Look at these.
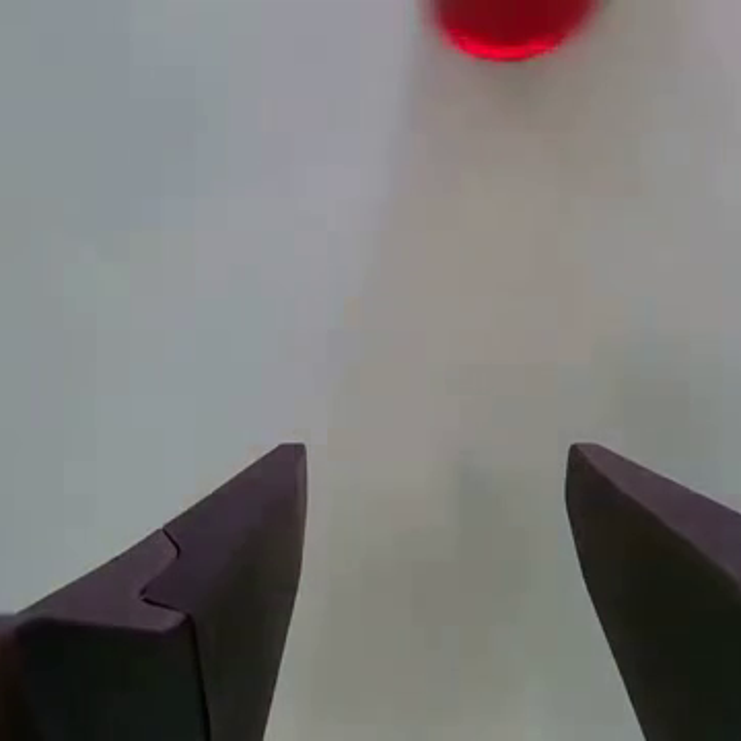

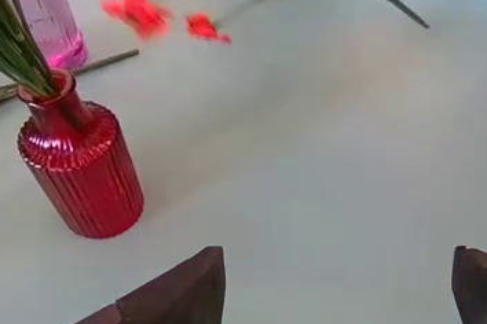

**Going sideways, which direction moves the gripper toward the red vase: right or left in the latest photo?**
left

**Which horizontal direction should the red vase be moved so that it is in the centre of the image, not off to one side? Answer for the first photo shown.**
left

